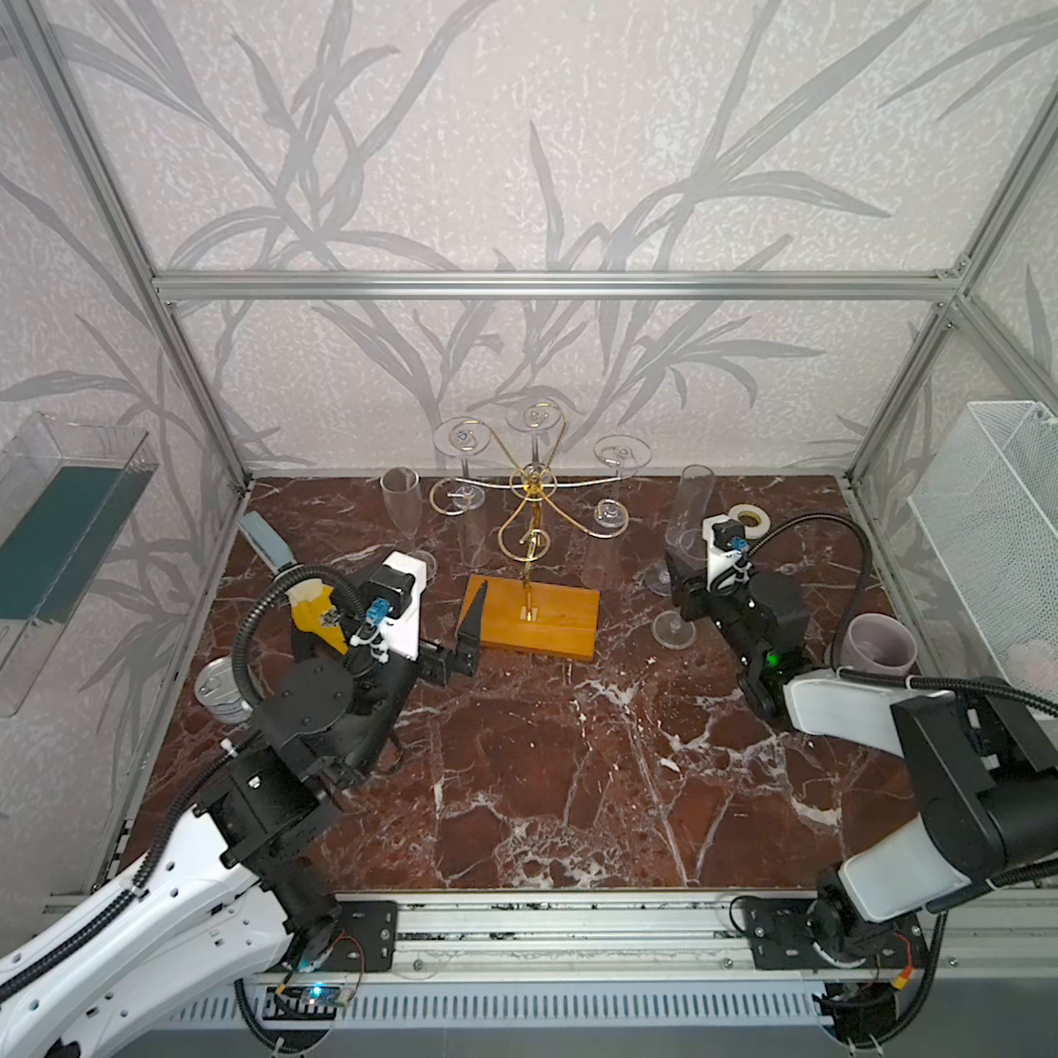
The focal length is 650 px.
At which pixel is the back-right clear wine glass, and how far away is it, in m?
(622, 454), 0.802 m
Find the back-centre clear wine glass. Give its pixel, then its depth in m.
(540, 418), 0.826 m
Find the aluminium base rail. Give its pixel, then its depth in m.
(510, 936), 0.767 m
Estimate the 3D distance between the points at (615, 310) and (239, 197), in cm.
56.6
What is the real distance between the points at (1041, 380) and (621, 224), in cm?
58.6
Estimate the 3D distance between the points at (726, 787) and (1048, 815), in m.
0.443
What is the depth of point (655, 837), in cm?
82.6
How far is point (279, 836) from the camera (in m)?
0.490
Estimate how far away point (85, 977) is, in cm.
42.6
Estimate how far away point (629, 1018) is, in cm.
70.7
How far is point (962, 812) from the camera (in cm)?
46.1
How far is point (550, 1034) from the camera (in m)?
0.698
